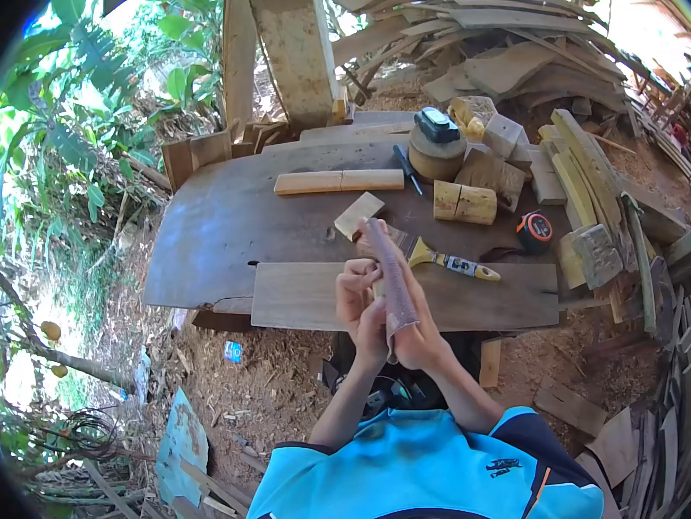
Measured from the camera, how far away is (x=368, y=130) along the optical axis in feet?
1.904

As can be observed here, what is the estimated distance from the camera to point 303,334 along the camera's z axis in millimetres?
1150

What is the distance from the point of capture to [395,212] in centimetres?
44.1

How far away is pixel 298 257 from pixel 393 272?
0.278 m

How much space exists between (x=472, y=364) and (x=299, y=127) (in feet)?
2.755

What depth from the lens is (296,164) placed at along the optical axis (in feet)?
1.716

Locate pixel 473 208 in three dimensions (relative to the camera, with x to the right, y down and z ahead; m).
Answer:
(0.199, -0.081, 0.378)

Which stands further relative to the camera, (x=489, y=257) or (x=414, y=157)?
(x=414, y=157)

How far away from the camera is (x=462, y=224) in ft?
1.351

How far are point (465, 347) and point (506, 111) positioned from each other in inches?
77.37

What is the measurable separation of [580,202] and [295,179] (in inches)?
21.40

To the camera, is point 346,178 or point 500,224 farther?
point 346,178

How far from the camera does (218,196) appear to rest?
530 mm

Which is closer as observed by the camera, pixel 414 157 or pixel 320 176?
pixel 414 157

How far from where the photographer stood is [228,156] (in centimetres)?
61.0

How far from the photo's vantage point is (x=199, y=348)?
1566 millimetres

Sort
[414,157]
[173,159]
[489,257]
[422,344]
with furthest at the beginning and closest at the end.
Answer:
[173,159] → [414,157] → [489,257] → [422,344]

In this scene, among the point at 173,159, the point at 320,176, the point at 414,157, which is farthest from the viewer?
the point at 173,159

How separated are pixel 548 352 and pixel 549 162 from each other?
3.178 feet

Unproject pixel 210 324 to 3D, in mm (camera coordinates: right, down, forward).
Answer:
(-489, 227, 850)

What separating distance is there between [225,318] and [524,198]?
3.375ft

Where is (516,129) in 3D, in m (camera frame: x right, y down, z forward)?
(0.312, -0.246, 0.376)

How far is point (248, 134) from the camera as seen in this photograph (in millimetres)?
698
